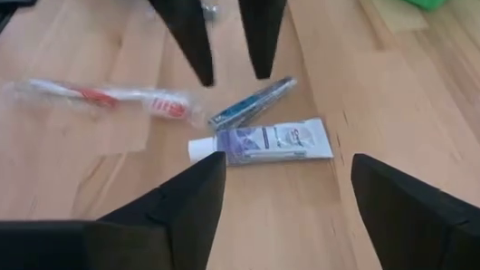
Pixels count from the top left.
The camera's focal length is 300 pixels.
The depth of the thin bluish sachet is 240 mm.
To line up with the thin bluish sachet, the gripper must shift left.
